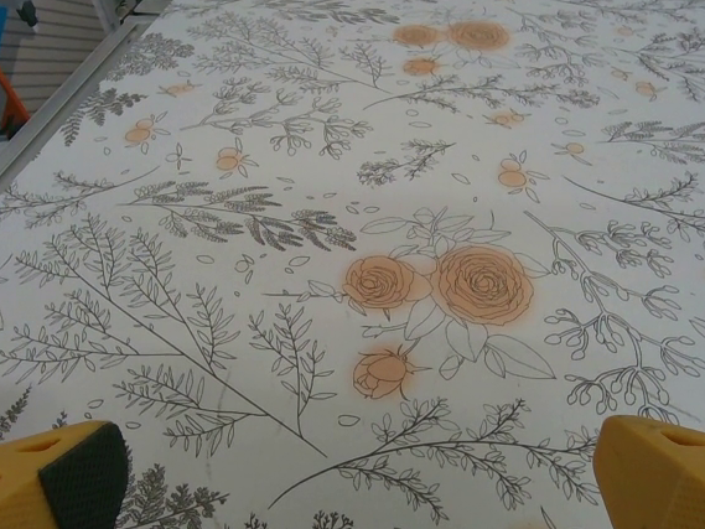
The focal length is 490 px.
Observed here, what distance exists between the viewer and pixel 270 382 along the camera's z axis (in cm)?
17.2

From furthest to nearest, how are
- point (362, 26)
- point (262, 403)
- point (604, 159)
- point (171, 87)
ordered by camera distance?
1. point (362, 26)
2. point (171, 87)
3. point (604, 159)
4. point (262, 403)

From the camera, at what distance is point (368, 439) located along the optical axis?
15.9 cm

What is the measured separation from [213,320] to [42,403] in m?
0.06

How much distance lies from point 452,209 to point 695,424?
0.393 feet

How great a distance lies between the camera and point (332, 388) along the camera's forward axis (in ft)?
0.56

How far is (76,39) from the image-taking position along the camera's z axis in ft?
1.27

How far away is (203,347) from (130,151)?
0.13 m

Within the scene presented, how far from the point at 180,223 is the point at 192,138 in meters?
0.06

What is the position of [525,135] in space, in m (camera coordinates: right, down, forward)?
(0.091, -0.067, 0.254)

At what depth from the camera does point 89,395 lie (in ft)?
0.56

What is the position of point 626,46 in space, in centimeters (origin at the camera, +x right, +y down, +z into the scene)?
(17.4, -13.9, 30.8)

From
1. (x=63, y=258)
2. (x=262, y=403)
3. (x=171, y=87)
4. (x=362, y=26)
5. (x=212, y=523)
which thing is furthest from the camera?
(x=362, y=26)

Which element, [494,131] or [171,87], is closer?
[494,131]

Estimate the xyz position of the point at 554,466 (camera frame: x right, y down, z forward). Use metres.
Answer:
(0.063, 0.063, 0.153)

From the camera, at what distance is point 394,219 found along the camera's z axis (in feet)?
0.72

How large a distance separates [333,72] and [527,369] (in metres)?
0.21

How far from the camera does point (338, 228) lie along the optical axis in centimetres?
21.6

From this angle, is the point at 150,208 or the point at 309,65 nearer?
the point at 150,208

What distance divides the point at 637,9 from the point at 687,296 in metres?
0.25

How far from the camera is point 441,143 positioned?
0.25 m

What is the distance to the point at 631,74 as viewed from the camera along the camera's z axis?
0.945 ft

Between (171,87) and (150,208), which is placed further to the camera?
(171,87)
